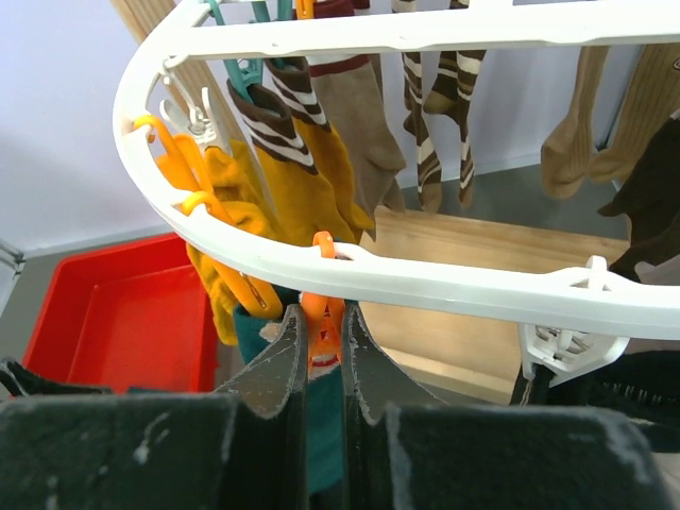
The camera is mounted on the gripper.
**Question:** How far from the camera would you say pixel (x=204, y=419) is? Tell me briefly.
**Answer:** Its depth is about 1.3 in.

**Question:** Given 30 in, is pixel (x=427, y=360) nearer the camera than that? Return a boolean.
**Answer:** True

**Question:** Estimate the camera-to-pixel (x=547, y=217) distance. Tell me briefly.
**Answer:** About 25.3 in.

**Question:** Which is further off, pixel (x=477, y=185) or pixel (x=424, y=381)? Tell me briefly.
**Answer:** Pixel (x=477, y=185), I'd say.

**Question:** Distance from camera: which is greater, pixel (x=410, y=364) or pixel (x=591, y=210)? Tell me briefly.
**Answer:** That would be pixel (x=591, y=210).

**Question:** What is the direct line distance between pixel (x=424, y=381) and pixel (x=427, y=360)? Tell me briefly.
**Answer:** ~1.8 in

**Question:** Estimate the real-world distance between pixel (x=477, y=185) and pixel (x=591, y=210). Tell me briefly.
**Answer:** They're about 6.9 in apart.

